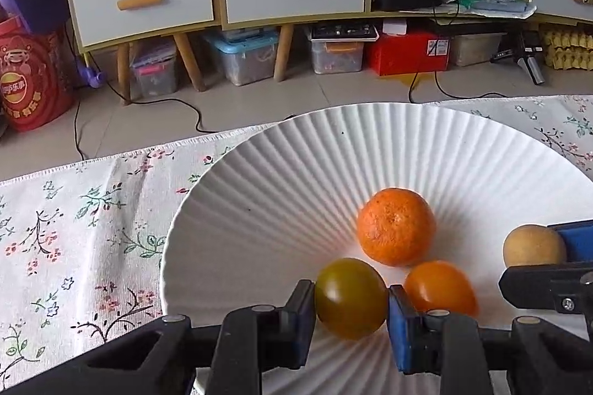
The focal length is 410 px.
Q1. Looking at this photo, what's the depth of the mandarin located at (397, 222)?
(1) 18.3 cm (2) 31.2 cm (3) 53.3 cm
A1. 1

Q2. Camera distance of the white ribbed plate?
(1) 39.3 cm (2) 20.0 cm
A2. 2

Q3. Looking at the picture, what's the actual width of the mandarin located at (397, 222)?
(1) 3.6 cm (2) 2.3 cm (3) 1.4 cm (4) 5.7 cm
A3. 1

